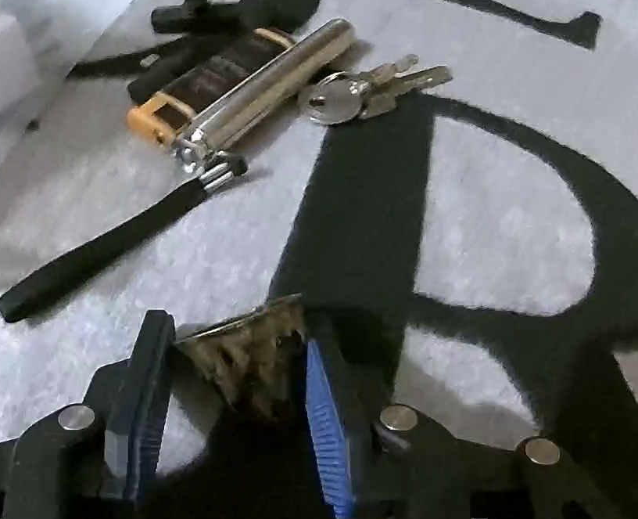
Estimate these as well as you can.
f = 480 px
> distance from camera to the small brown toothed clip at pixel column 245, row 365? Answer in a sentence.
The camera depth at the small brown toothed clip at pixel column 245, row 365 is 4.4 in.
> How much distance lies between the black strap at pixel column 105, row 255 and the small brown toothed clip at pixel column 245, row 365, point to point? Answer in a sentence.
The Euclidean distance from the black strap at pixel column 105, row 255 to the small brown toothed clip at pixel column 245, row 365 measures 2.3 in.
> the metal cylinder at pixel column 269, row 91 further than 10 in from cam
no
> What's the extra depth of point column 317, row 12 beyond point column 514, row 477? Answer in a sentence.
Point column 317, row 12 sits deeper in the scene than point column 514, row 477, by 6.0 in.
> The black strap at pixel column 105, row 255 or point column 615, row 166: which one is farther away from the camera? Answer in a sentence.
Of the black strap at pixel column 105, row 255 and point column 615, row 166, the more distant from the viewpoint is point column 615, row 166.
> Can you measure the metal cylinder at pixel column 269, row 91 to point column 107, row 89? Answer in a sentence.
Measured in 3D, the distance from the metal cylinder at pixel column 269, row 91 to point column 107, row 89 is 2.7 in.
